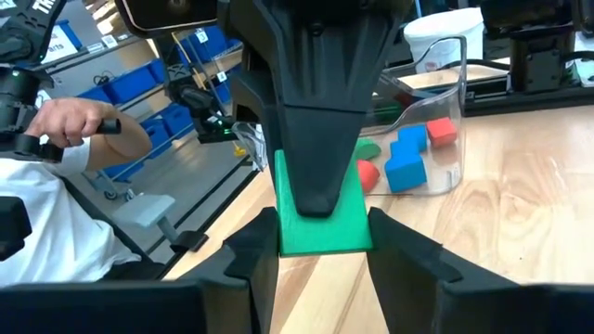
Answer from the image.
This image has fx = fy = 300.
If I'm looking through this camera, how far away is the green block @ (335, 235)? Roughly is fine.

4 in

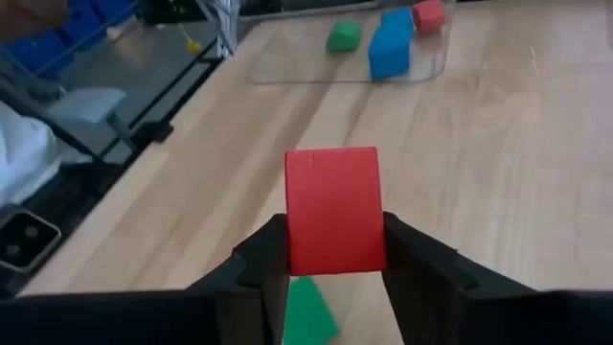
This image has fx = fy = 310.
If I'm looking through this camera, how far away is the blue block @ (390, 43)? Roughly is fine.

12 in

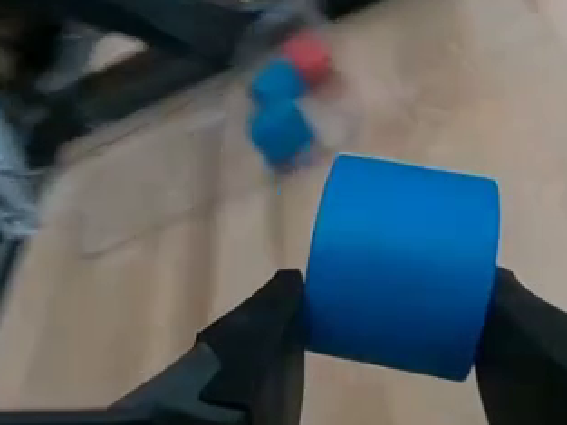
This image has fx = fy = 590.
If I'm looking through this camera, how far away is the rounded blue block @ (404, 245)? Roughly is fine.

4 in

